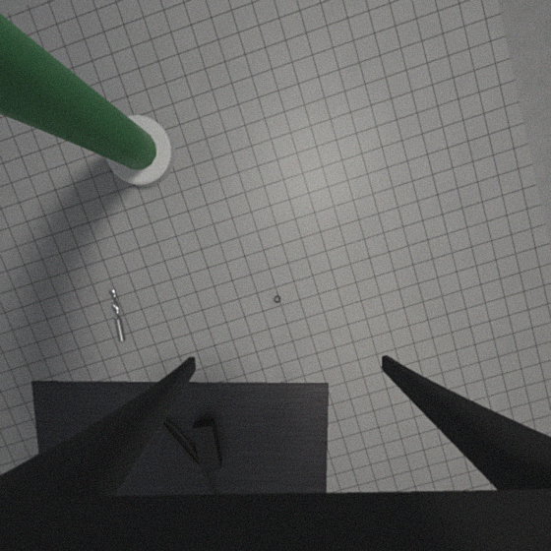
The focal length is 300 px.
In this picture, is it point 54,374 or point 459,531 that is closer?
point 459,531

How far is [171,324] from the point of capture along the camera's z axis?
0.457 m

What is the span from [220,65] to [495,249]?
0.462 m

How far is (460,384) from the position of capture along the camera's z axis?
18.16 inches

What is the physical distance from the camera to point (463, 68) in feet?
1.338

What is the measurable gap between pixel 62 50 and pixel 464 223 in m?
0.605

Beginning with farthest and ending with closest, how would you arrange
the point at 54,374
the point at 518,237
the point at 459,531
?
the point at 54,374 > the point at 518,237 > the point at 459,531

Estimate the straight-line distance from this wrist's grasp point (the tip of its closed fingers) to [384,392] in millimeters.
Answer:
371

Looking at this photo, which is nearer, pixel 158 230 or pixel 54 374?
pixel 158 230

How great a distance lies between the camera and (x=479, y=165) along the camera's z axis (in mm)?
423

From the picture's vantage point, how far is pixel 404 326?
45.2 cm

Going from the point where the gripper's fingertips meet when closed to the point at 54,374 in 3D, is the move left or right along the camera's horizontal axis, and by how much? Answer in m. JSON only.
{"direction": "left", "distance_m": 0.348}

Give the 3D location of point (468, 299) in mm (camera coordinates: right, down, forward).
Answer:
(283, 35, 445)

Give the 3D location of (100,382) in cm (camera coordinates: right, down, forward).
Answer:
(-26.9, 16.5, 46.9)

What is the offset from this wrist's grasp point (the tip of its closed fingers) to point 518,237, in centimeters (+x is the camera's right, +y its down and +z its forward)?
(33.9, -9.9, 27.7)

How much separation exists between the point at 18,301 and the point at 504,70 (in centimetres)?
76.2

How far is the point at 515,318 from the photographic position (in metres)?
0.448

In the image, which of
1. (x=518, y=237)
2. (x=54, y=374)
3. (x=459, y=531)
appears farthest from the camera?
(x=54, y=374)

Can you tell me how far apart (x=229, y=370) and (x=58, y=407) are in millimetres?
276

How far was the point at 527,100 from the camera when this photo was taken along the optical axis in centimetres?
112.6

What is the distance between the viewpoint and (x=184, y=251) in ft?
1.454

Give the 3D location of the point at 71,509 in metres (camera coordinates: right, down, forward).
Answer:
(-0.029, 0.033, 0.043)

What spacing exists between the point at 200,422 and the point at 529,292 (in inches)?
20.69

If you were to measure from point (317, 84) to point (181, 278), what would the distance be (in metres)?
0.331

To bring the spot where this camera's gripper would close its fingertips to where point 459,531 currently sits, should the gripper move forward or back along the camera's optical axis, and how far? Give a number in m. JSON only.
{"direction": "back", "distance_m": 0.118}

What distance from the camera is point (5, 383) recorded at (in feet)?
1.549
